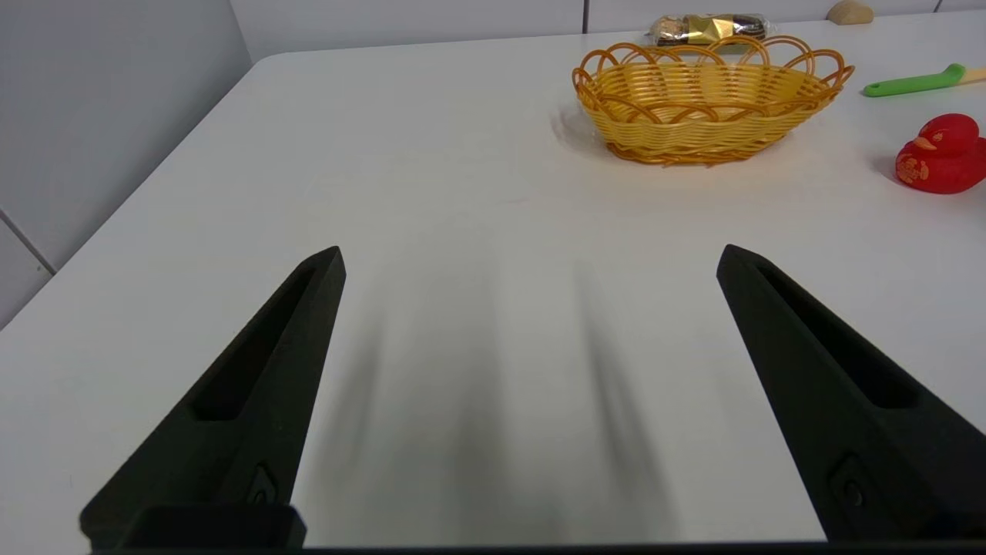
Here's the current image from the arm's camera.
Based on the photo, the length of the basket near [730, 122] is estimated at 16 cm.
In this image, the depth of the duck near [943, 159] is roughly 29 cm.
The distance between the lens and the basket near [730, 122] is 31 cm.
